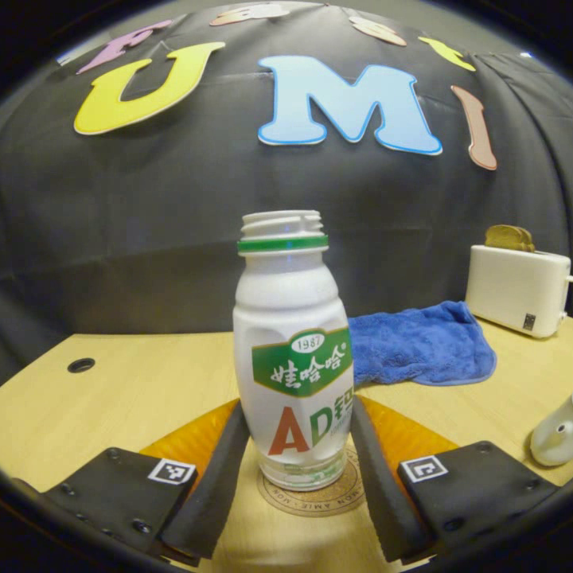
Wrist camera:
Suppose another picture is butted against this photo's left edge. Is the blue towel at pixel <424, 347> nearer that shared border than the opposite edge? no
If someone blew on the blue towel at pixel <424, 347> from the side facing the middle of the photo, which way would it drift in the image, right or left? right
